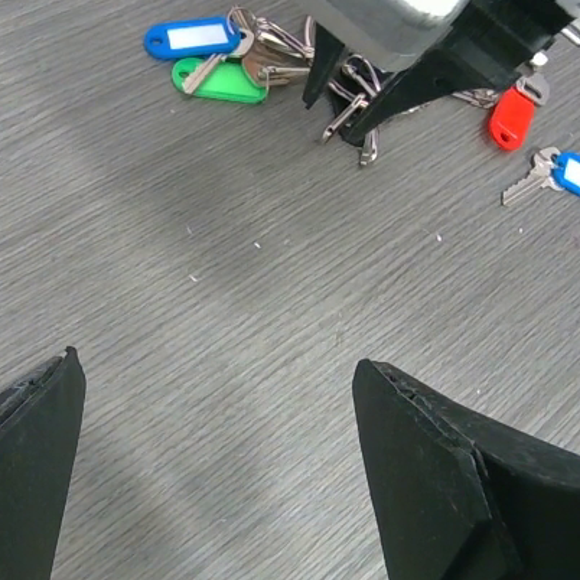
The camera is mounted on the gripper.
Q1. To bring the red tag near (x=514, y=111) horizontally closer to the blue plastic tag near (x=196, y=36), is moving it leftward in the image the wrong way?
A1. no

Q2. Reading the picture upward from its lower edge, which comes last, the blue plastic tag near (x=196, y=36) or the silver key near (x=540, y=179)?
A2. the blue plastic tag

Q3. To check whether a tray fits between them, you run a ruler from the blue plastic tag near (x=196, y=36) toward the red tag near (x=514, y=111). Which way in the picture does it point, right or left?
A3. right

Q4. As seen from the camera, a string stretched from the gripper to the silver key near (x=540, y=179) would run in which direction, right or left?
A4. right

